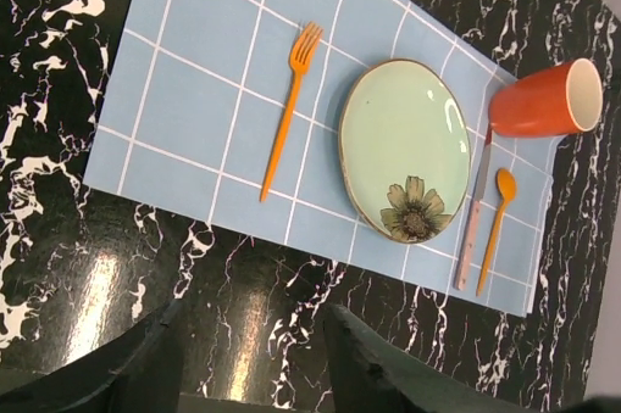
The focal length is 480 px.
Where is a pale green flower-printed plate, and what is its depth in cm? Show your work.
Location: (403, 133)
Opposite edges: (399, 59), (410, 243)
Size in the image = √((410 - 399)² + (243 - 59)²) = 184 px
True size ≈ 19.7 cm
Distance from the camera = focal length · true size / size in the image = 480 · 19.7 / 184 = 51.4 cm
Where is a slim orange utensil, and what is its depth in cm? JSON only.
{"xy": [305, 45], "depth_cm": 46.3}
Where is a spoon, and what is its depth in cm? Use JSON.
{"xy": [506, 183], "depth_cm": 63.1}
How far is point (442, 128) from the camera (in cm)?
55.2
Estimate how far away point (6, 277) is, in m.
0.345
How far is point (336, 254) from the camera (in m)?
0.496
